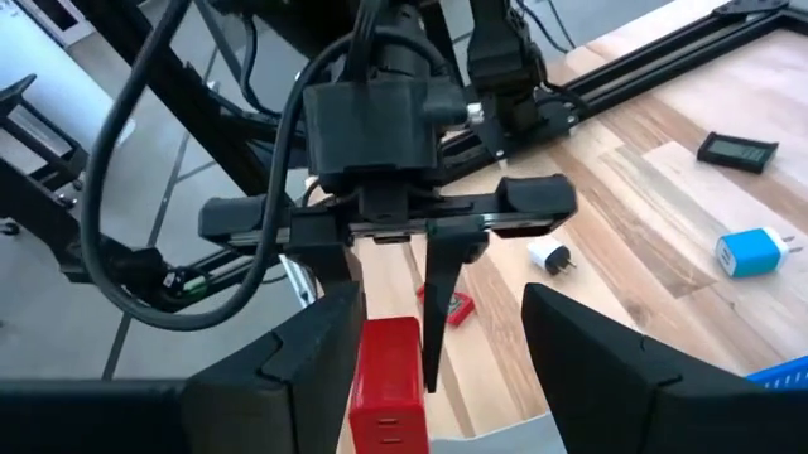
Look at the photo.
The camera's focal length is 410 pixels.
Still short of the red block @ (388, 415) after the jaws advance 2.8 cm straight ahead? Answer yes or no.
No

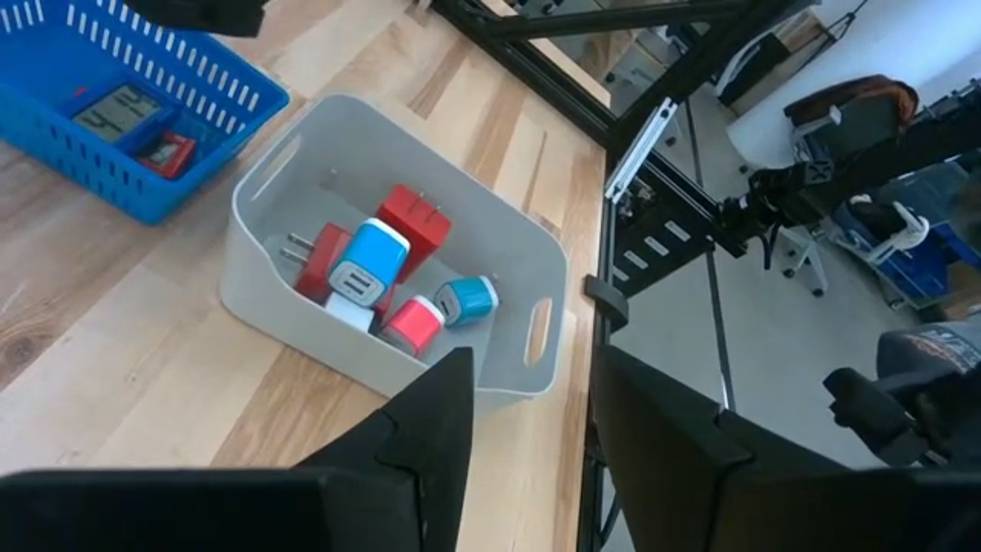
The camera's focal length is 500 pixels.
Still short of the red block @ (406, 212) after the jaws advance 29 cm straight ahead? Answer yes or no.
No

